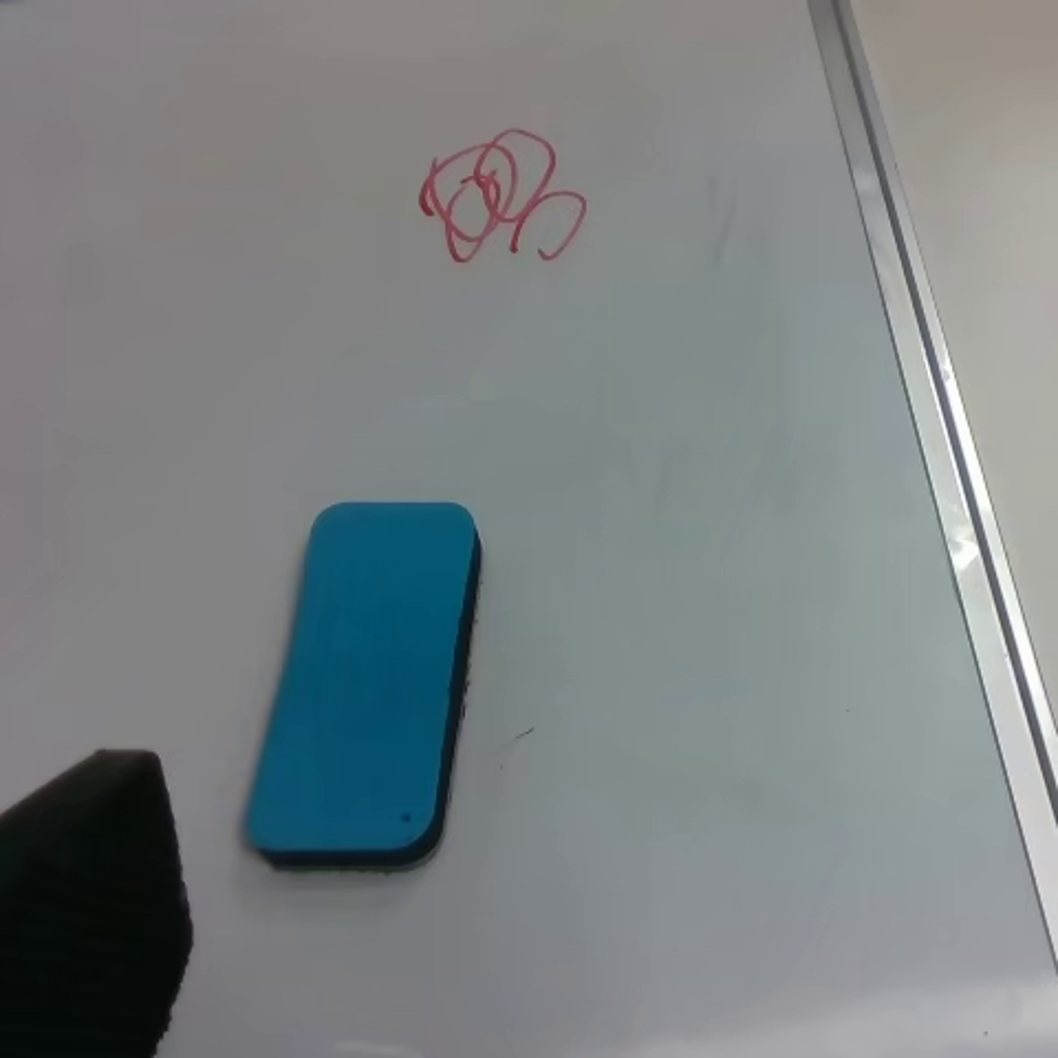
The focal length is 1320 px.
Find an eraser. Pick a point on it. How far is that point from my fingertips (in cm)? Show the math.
Where the fingertips would meet: at (752, 878), depth ≈ 12.0 cm
Eraser: at (364, 684), depth ≈ 40.6 cm
Ahead = object depth - fingertip depth = 40.6 - 12.0 = 28.6 cm
Right of the fingertips ≈ -10.7 cm
Down from the fingertips ≈ 1.4 cm
Total distance = √(ahead² + right² + down²) = √(28.6² + (-10.7)² + 1.4²) = 30.6 cm
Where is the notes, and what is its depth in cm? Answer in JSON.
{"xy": [501, 199], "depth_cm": 57.3}
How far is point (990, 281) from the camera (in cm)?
53.1
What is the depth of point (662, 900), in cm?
37.9
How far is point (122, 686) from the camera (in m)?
0.43
